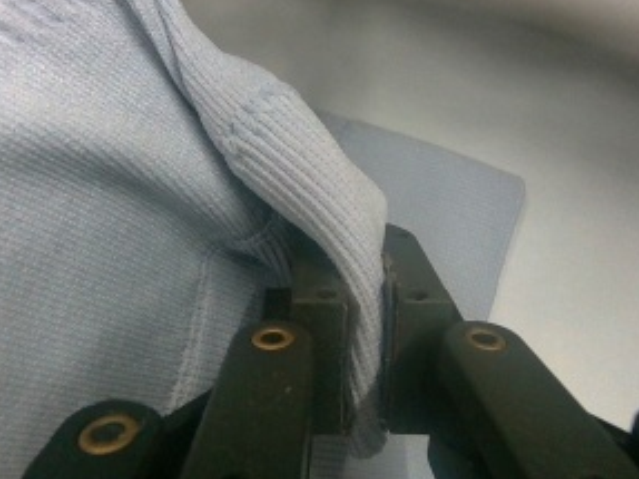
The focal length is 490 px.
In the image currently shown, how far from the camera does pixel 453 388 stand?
0.224ft

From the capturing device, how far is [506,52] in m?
0.177

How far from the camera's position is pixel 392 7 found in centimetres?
18.3

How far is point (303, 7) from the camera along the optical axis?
18.2 centimetres

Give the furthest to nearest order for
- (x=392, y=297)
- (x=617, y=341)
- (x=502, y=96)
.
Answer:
(x=502, y=96)
(x=617, y=341)
(x=392, y=297)

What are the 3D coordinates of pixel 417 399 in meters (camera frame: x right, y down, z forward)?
(0.017, 0.028, 0.083)

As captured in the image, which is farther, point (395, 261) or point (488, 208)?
point (488, 208)

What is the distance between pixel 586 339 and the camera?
0.140m

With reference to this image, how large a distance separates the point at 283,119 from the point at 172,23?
0.122ft

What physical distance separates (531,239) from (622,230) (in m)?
0.030

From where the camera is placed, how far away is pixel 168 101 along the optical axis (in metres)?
0.111

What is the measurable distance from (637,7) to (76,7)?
196 mm

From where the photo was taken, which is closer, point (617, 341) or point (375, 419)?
point (375, 419)

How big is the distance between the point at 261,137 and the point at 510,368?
0.060 metres

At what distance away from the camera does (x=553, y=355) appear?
0.453 ft

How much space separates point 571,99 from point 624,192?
38mm

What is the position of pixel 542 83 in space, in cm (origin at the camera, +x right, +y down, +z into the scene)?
(7.8, -5.5, 17.3)

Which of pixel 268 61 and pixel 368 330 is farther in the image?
pixel 268 61

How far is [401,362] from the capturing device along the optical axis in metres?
0.082

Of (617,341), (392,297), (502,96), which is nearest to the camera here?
(392,297)

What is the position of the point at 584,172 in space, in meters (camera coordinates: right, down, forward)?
(0.086, -0.022, 0.160)

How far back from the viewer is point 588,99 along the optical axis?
0.171 metres
